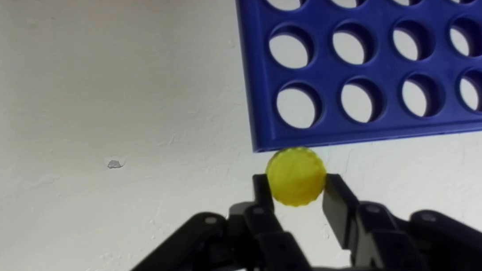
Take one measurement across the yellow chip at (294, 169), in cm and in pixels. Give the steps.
Actual span ~ 3.0 cm
Edges: (288, 148), (305, 204)
Span in pixels = sqrt((305 - 288)**2 + (204 - 148)**2) = 59 px
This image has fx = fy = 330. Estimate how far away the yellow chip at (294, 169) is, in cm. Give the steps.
Depth = focal length * actual span / span in pixels = 330 * 3.0 / 59 = 16.8 cm
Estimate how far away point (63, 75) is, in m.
0.34
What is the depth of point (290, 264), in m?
0.09
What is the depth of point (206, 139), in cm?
36.8
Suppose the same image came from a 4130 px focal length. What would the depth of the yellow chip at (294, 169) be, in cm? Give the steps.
Depth = focal length * actual span / span in pixels = 4130 * 3.0 / 59 = 210.0 cm
